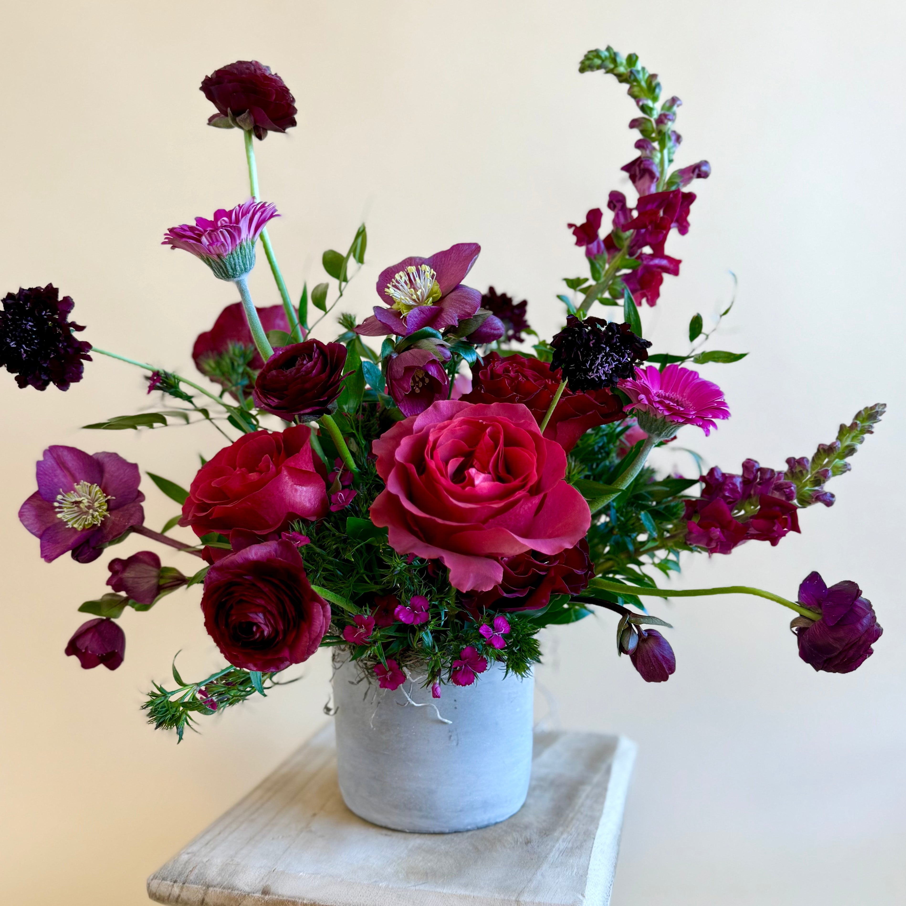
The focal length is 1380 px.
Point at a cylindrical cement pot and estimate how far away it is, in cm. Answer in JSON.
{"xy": [433, 749], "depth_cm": 88.9}
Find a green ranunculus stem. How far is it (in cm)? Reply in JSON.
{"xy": [702, 592], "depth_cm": 82.7}
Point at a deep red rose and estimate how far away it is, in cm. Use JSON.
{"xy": [476, 490], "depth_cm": 72.4}
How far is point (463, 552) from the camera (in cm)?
73.0
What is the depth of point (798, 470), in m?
0.86
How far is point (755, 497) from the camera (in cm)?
85.1
